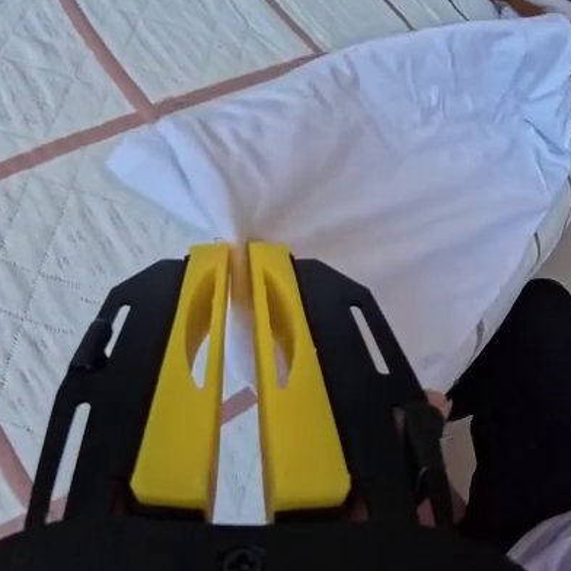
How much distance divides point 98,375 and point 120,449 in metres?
0.018

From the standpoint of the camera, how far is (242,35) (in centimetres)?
27.9

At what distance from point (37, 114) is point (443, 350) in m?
0.333

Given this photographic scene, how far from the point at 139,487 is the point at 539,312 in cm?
49.5

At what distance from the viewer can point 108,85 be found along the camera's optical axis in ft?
0.726

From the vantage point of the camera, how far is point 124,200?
21.2 centimetres

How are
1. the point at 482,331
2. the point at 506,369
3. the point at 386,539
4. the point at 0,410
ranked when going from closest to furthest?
the point at 386,539 < the point at 0,410 < the point at 482,331 < the point at 506,369

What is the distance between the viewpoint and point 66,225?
19.4cm

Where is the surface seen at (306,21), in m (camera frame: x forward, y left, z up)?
(0.316, -0.025, 0.233)

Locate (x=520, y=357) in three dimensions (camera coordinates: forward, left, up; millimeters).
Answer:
(437, -276, -86)

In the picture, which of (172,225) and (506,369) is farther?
(506,369)

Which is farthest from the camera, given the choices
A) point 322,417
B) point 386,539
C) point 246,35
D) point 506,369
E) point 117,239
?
point 506,369

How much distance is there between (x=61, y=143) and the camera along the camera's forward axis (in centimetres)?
20.1

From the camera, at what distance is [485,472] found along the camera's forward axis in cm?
47.8

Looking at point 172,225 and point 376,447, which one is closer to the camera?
point 376,447

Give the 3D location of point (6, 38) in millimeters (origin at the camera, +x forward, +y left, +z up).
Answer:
(195, 180, 162)

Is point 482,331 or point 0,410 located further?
point 482,331

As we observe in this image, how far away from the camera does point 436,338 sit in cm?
31.1

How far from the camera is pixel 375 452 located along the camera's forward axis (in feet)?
0.233

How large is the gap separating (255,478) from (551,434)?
399 mm

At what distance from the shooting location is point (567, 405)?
41.6 cm

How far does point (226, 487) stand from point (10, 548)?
0.592ft

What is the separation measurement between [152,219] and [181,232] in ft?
0.063
